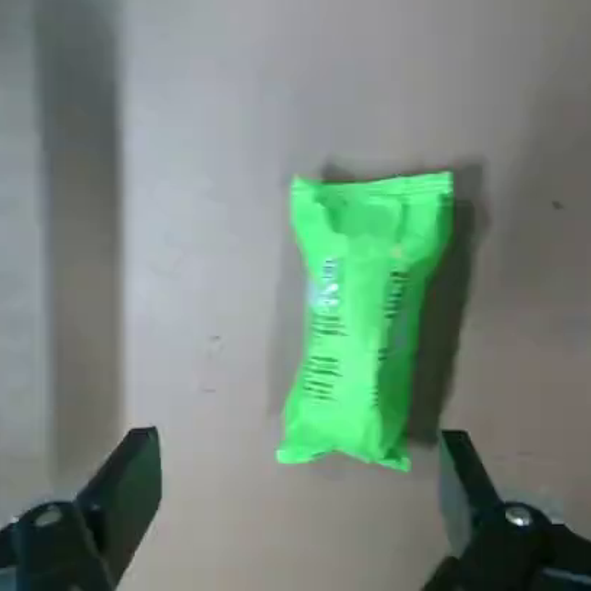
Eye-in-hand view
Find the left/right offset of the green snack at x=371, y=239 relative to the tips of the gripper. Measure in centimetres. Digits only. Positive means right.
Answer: +2.1
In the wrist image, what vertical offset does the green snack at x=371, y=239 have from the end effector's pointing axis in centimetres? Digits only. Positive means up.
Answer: +5.2
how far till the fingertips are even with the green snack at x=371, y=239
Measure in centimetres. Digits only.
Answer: 4.6
